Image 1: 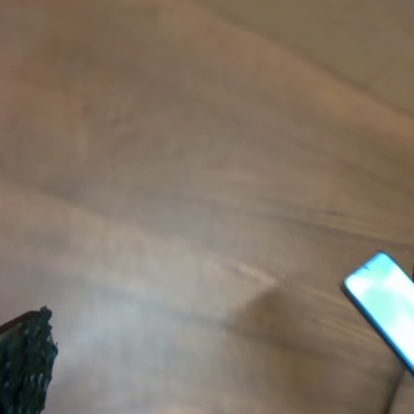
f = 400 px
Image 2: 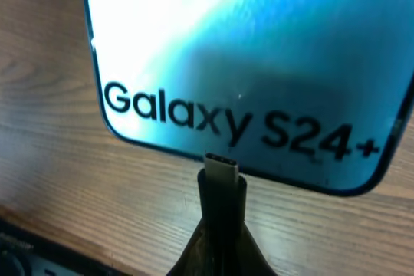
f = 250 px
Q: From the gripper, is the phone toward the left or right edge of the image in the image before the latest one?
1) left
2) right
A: 2
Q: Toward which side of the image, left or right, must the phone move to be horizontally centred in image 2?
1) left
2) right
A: 1
